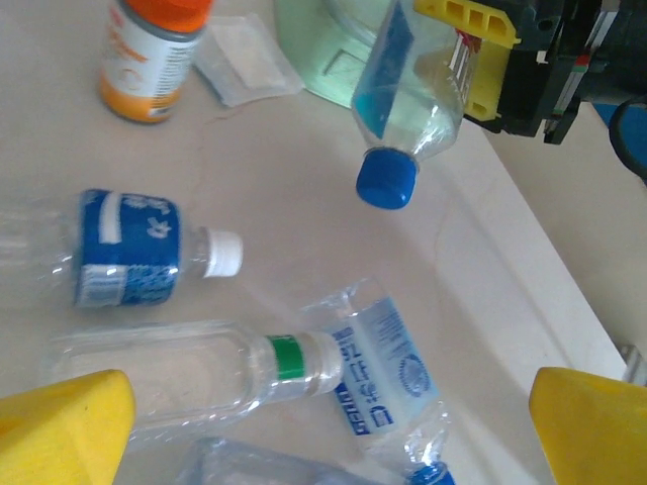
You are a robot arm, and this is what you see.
Which lateral side of the fingertips, as seen in the photo, is the orange-capped jar on? -> left
Is the blue-labelled bottle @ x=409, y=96 farther from the camera or closer to it than the white packet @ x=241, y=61? -> closer
To reach the blue-labelled bottle, which way would the white packet need to slide across the image, right or left? -> right
i'm wondering: would 30 cm forward leave the fingertips short of the orange-capped jar? Answer yes or no. -> no
Should the gripper move down or up in the image to line up with the blue-labelled bottle? -> up
